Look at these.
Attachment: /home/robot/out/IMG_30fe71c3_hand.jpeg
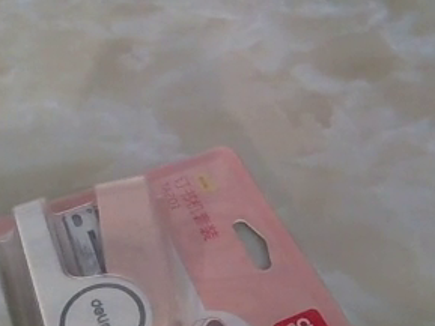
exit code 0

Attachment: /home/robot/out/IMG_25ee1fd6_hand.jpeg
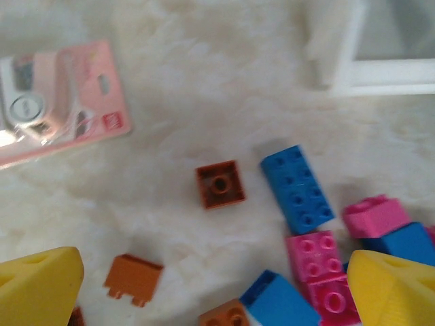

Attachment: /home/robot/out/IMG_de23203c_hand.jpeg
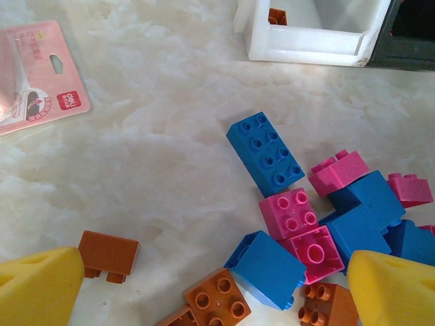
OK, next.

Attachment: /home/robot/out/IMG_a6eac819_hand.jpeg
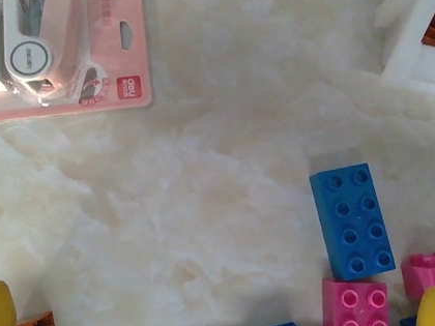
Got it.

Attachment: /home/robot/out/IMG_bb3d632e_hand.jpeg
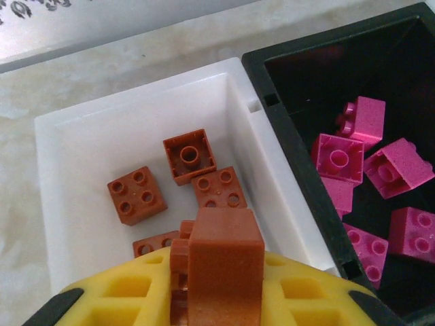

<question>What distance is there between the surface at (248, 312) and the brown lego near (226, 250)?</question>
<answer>~1.8 centimeters</answer>
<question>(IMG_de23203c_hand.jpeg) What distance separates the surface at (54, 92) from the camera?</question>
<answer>~20.8 centimeters</answer>
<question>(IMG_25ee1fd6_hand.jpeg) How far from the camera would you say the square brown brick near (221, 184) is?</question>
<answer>~20.1 centimeters</answer>
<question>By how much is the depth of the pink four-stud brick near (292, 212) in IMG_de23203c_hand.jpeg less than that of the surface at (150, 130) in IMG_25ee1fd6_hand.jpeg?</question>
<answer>3.1 centimeters</answer>
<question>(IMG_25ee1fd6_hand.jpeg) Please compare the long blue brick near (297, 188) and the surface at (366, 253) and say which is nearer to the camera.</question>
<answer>The surface at (366, 253)</answer>
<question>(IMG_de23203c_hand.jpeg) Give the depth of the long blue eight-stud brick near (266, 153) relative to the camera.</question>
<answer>~21.0 centimeters</answer>
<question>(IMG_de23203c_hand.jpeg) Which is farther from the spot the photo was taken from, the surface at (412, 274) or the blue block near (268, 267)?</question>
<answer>The blue block near (268, 267)</answer>
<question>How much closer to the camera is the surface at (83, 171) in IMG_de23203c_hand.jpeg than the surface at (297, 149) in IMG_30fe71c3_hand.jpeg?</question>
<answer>3.4 centimeters</answer>
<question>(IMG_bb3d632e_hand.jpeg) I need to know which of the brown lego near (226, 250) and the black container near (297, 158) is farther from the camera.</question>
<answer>The black container</answer>
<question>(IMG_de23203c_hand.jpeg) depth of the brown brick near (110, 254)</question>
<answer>~15.1 centimeters</answer>
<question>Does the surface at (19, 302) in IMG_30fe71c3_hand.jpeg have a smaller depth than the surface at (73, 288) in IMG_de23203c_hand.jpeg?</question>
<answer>No</answer>
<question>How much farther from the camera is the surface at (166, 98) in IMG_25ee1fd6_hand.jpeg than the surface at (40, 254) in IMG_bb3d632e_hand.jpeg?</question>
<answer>3.9 centimeters</answer>
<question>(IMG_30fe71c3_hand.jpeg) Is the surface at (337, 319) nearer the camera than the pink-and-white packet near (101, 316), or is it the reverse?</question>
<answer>The pink-and-white packet near (101, 316)</answer>
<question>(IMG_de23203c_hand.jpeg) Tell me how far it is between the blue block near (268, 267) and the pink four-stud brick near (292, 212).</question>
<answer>~4.8 centimeters</answer>
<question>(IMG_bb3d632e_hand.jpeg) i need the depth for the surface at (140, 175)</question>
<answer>~19.1 centimeters</answer>
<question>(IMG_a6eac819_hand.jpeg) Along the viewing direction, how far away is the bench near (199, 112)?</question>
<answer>~26.3 centimeters</answer>
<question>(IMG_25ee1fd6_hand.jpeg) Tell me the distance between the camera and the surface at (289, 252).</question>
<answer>~20.5 centimeters</answer>
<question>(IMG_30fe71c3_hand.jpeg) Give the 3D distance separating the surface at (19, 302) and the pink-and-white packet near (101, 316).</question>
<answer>~3.2 centimeters</answer>
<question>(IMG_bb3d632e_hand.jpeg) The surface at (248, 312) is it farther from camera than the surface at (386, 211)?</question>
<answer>No</answer>
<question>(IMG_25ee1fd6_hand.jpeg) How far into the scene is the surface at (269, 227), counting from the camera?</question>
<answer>~21.5 centimeters</answer>
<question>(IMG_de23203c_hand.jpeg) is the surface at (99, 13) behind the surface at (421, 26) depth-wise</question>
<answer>No</answer>
